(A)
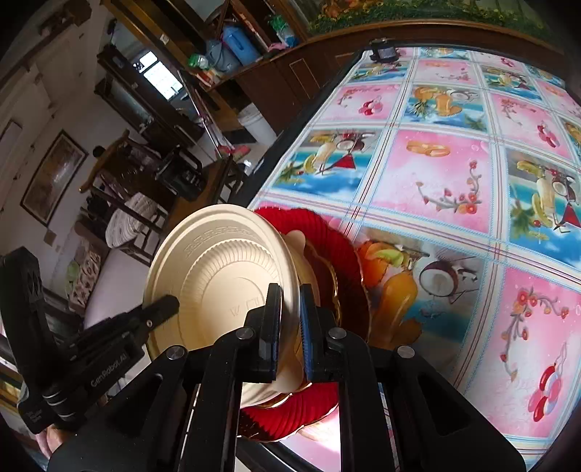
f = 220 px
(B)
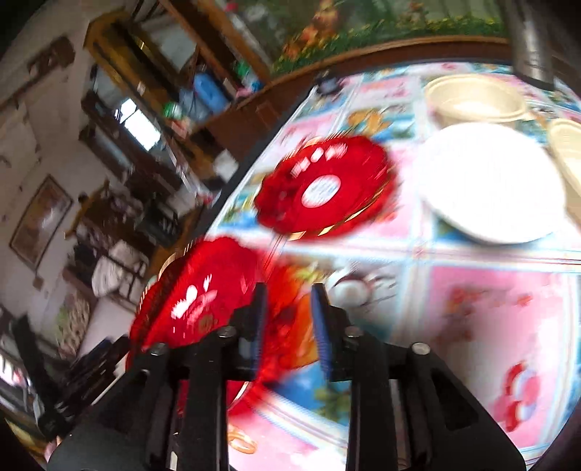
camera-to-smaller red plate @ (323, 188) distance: 25 centimeters.
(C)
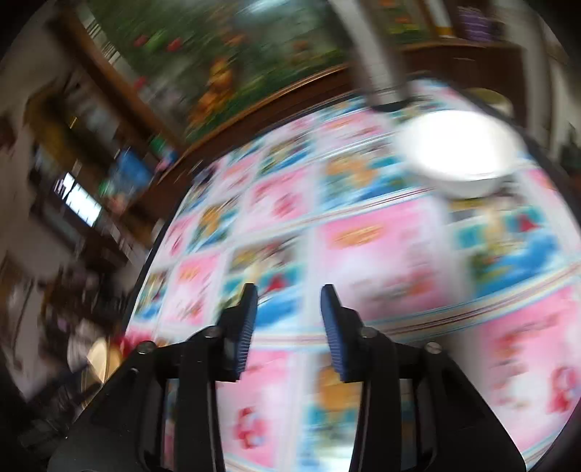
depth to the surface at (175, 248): 46 centimeters.
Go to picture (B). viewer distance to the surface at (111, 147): 307 centimeters.
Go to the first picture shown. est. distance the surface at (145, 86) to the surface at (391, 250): 396 centimeters.
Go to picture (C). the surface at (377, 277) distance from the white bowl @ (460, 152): 20 centimeters.
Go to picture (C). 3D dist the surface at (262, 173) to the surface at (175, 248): 25 centimeters.
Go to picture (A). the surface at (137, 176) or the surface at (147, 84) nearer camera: The surface at (137, 176).
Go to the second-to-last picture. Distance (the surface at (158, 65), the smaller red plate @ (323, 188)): 232 centimeters.
